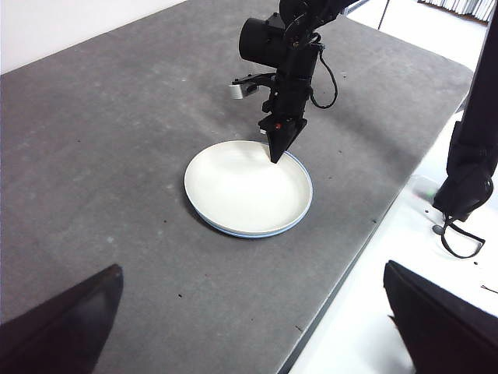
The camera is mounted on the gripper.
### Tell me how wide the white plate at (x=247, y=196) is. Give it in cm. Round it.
~21 cm

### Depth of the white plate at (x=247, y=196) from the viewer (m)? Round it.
~0.57 m

